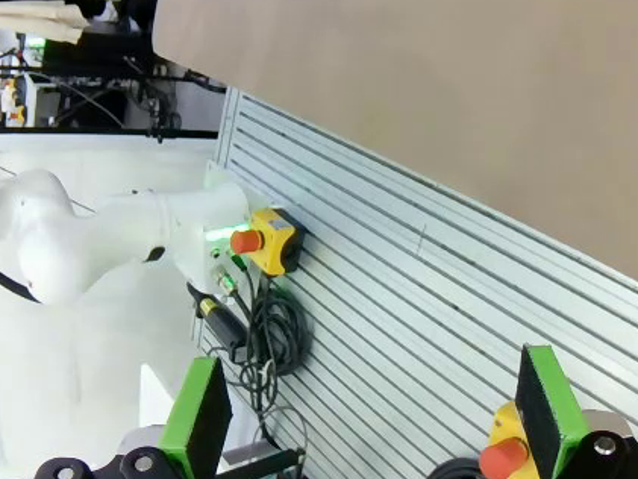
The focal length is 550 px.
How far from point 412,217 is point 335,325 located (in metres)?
0.229

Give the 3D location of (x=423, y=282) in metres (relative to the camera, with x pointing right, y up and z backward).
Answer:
(0.129, -0.054, -0.671)

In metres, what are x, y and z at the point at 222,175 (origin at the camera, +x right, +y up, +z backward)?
(-0.183, 0.119, -1.019)

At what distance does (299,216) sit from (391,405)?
12.60 inches

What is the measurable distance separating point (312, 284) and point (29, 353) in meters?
0.820

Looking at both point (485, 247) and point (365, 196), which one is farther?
point (365, 196)

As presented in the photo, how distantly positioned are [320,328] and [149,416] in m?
0.616

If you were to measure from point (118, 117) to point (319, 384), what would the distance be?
285.7cm

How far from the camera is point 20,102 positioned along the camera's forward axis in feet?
9.256

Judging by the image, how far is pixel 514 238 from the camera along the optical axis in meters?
0.560

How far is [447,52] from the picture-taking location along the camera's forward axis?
1.444 ft

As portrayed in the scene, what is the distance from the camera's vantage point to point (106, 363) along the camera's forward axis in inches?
51.98

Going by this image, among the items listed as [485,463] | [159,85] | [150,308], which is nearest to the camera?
[485,463]

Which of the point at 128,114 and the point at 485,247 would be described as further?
the point at 128,114

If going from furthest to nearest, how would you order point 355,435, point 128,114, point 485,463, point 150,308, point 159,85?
point 128,114
point 159,85
point 150,308
point 355,435
point 485,463

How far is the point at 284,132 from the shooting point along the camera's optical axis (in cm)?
86.9

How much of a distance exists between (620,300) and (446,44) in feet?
0.960

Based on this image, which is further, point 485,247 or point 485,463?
point 485,247

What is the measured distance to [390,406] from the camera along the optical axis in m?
0.739

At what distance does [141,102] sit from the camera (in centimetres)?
315.2

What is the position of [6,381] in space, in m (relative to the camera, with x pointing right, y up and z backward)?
(-0.776, -0.357, -1.184)

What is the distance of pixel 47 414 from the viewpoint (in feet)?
4.103

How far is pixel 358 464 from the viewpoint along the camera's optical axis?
31.60 inches
